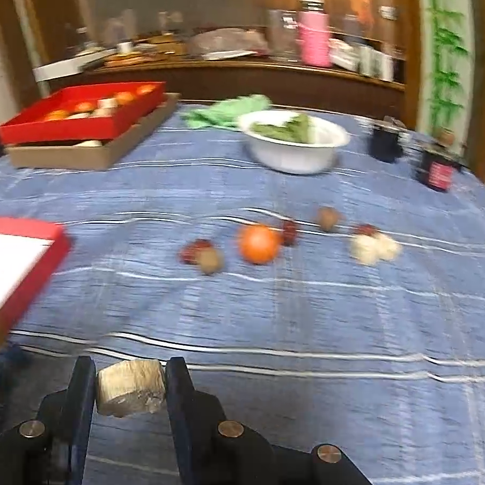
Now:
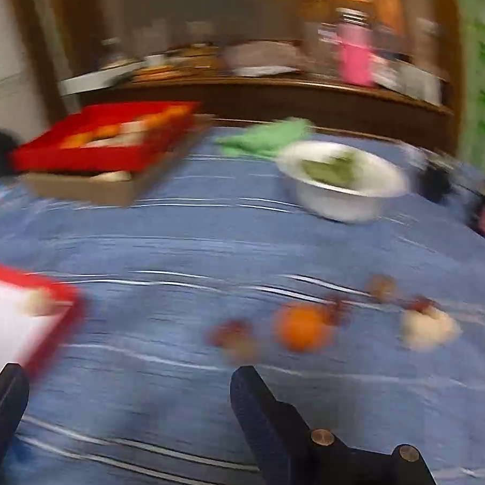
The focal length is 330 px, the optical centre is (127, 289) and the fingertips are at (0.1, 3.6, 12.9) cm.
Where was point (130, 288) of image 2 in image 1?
[107, 226]
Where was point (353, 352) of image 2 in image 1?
[307, 265]
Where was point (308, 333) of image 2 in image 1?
[267, 250]
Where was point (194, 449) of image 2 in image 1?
[170, 338]
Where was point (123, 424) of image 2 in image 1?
[106, 325]
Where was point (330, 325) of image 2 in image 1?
[285, 246]
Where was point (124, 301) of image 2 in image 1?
[102, 236]
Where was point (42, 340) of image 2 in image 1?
[32, 271]
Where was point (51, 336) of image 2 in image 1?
[39, 267]
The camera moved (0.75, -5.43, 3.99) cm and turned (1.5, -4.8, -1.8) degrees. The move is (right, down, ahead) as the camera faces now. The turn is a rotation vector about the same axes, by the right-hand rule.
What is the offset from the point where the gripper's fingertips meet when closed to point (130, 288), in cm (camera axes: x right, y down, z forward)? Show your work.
In image 1: (107, 226)
Lens distortion: small
With the camera's turn undone = (107, 226) rotated by (-1.5, 4.8, 1.8) degrees = (137, 235)
Disparity in y = 235 - 288 = -53 px
Pixels from centre = 235 - 289 = -54 px
Depth = (focal length · move down - pixels from centre · move ahead) / disparity = (330 · (-5.43) - (-54) · 3.99) / (-53) = (-1791.9 - (-215.46)) / (-53) = -1576.44 / (-53) = 29.7 cm
Right of the camera = (x - centre x) · depth / focal length = (130 - 127) · 29.7 / 330 = 0.3 cm
Down from the camera = (y - centre y) · depth / focal length = (288 - 289) · 29.7 / 330 = -0.1 cm
Offset = (right, down, depth) - fingertips = (0.3, -0.1, 29.7) - (0.1, 3.6, 12.9) = (0.2, -3.7, 16.8) cm
Is that point where the fingertips would close? no
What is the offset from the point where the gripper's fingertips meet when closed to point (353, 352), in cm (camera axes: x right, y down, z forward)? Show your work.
In image 1: (307, 265)
Lens distortion: too large to triangulate
Depth by eye ≈ 19.3 cm
Right of the camera ≈ 16.1 cm
Down from the camera ≈ 4.5 cm
Offset = (right, down, depth) - fingertips = (16.1, 4.5, 19.3) - (0.1, 3.6, 12.9) = (16.0, 0.9, 6.4) cm
Is that point where the fingertips would close? no
